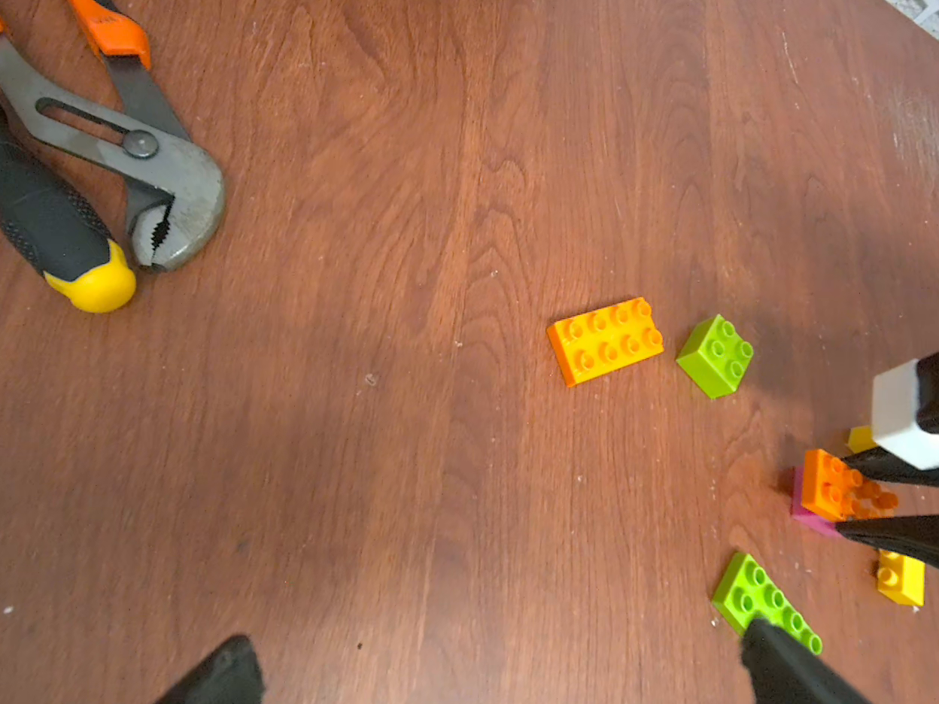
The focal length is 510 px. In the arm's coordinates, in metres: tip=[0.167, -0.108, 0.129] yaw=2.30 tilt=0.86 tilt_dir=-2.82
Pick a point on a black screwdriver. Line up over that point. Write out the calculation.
Black screwdriver: at (51, 225)
Where the gripper would land: (379, 582)
Offset right in the picture ≈ -0.122 m
Offset up in the picture ≈ 0.113 m
Picture right, in the arm's axes = (cos(yaw), sin(yaw)) = (cos(2.30), sin(2.30)) = (-0.666, 0.746)
Picture up, in the arm's axes = (-sin(yaw), cos(yaw)) = (-0.746, -0.666)
Move = offset right × picture right + offset up × picture up = -0.122 × (-0.666, 0.746) + 0.113 × (-0.746, -0.666) = (-0.003, -0.166) m
New position = tip + move = (0.167, -0.108) + (-0.003, -0.166) = (0.164, -0.274) m
Length of the move = √((-0.003)² + (-0.166)²) = 0.166 m
Lined up to begin with (within 0.02 m)? 0.166 ≥ 0.02, so no
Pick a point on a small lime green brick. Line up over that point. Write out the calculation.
Small lime green brick: at (713, 359)
Where the gripper would land: (379, 582)
Offset right in the picture ≈ 0.179 m
Offset up in the picture ≈ 0.104 m
Picture right, in the arm's axes = (cos(yaw), sin(yaw)) = (cos(2.30), sin(2.30)) = (-0.666, 0.746)
Picture up, in the arm's axes = (-sin(yaw), cos(yaw)) = (-0.746, -0.666)
Move = offset right × picture right + offset up × picture up = 0.179 × (-0.666, 0.746) + 0.104 × (-0.746, -0.666) = (-0.197, 0.064) m
New position = tip + move = (0.167, -0.108) + (-0.197, 0.064) = (-0.030, -0.044) m
Length of the move = √((-0.197)² + 0.064²) = 0.207 m
Lined up to begin with (within 0.02 m)? 0.207 ≥ 0.02, so no
